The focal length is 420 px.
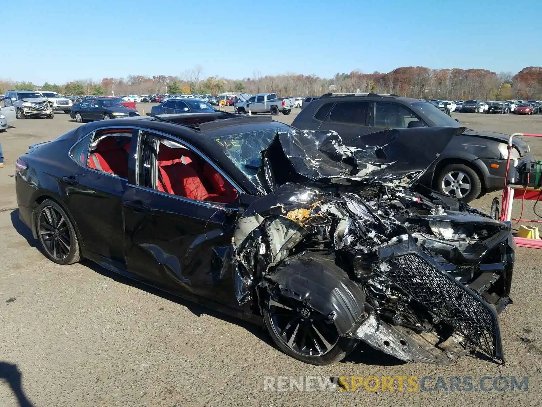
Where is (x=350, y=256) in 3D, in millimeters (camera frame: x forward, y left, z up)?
(2936, -555, -374)

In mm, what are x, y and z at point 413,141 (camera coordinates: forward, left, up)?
(4121, -1402, 608)

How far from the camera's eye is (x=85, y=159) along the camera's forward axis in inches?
172

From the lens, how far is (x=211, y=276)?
3.31 meters

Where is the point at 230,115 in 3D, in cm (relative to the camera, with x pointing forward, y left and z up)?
(470, 45, 99)

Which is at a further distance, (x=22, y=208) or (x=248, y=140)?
(x=22, y=208)

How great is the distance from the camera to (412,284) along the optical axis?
273cm

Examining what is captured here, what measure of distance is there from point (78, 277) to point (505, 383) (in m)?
4.07

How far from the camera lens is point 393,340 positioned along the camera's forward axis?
9.10ft

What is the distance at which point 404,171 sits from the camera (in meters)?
3.82

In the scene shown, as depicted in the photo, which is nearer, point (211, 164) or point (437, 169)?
point (211, 164)

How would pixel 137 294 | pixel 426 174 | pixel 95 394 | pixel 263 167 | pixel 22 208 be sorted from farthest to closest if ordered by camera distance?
pixel 426 174
pixel 22 208
pixel 137 294
pixel 263 167
pixel 95 394

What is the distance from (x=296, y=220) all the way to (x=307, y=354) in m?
0.99

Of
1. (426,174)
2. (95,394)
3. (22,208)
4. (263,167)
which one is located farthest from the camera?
(426,174)

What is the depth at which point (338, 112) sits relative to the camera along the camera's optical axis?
823 cm

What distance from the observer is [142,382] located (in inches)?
115

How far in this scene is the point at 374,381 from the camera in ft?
9.53

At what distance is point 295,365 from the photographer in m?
3.08

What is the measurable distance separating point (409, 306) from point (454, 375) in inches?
24.6

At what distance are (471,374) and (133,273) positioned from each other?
2913 mm

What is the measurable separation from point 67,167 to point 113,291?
1.40m

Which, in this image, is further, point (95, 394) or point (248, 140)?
point (248, 140)

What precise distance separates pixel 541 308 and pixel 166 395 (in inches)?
131
